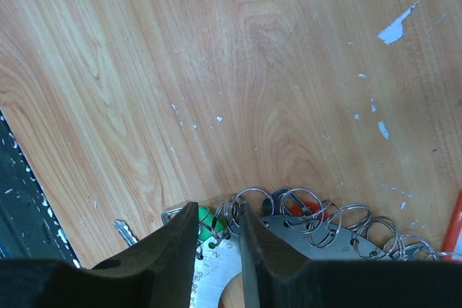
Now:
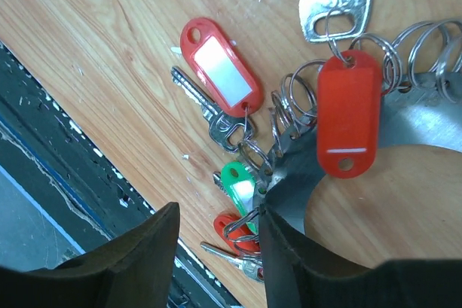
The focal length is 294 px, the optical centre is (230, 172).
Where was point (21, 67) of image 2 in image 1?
[28, 170]
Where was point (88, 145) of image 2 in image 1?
[69, 255]
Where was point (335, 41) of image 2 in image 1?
hidden
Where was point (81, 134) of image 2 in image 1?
[66, 244]
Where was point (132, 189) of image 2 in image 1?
hidden
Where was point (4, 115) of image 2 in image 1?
out of view
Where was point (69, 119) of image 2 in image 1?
[59, 228]
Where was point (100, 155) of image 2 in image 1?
[78, 266]
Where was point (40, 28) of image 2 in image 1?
[70, 158]
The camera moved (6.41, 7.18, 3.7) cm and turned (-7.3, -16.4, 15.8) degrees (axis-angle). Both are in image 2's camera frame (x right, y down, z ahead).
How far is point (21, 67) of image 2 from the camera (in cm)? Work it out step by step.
Match in image 1: (28, 170)
Lens distortion: small
With the camera's turn undone = (28, 170) rotated by (7.3, 16.4, -15.8) degrees = (134, 173)
Parallax in x = 134 - 21 = 113 px
Pixels from centre = 134 - 230 = -96 px
Depth = (focal length × move right - pixels from centre × move ahead) / parallax = (294 × 6.41 - (-96) × 3.7) / 113 = (1884.54 - (-355.2)) / 113 = 2239.74 / 113 = 19.8 cm
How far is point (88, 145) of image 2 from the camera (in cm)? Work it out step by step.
Match in image 1: (69, 255)
Lens distortion: small
With the camera's turn undone = (69, 255) rotated by (7.3, 16.4, -15.8) degrees = (188, 235)
Parallax in x = 188 - 88 = 100 px
Pixels from centre = 188 - 230 = -42 px
Depth = (focal length × move right - pixels from centre × move ahead) / parallax = (294 × 6.41 - (-42) × 3.7) / 100 = (1884.54 - (-155.4)) / 100 = 2039.94 / 100 = 20.4 cm
